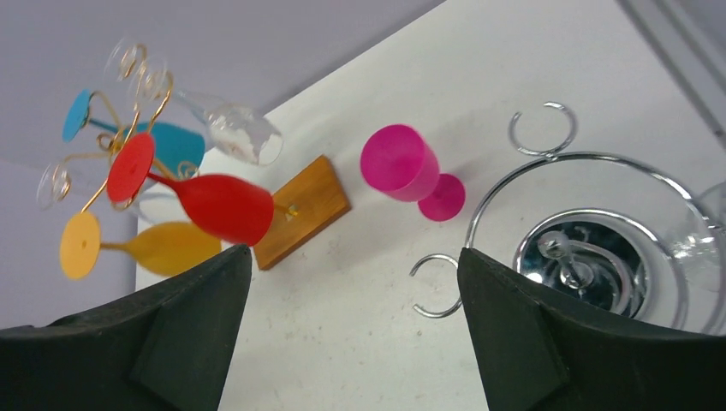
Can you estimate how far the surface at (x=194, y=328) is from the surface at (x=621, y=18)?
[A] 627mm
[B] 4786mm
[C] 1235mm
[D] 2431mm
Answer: [A]
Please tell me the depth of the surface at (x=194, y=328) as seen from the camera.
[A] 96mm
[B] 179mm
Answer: [A]
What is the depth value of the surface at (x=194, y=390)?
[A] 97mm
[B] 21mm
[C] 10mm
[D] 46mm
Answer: [A]
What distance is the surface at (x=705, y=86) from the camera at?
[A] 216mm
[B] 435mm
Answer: [B]
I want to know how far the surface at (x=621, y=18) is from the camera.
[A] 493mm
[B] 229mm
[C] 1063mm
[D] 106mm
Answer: [A]
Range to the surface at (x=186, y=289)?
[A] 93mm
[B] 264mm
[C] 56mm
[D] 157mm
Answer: [A]
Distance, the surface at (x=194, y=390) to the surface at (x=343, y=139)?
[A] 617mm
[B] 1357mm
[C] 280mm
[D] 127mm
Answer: [A]
